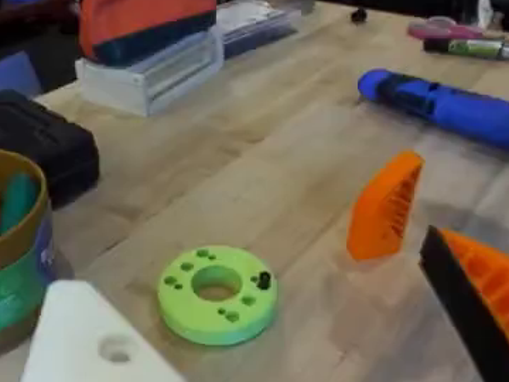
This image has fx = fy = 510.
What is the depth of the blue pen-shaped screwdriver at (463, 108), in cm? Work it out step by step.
True size: about 4.3 cm
Edges: (456, 131), (468, 92)
Apparent size = sqrt((468 - 456)^2 + (131 - 92)^2) = 41 px
Distance from the camera = focal length * true size / apparent size = 510 * 4.3 / 41 = 53.5 cm
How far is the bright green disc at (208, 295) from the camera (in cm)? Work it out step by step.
True size: about 8.5 cm
Edges: (159, 295), (276, 295)
Apparent size = 276 - 159 = 117 px
Distance from the camera = focal length * true size / apparent size = 510 * 8.5 / 117 = 37.1 cm
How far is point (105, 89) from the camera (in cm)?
65.7
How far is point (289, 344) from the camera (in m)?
0.359
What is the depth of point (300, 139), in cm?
58.1
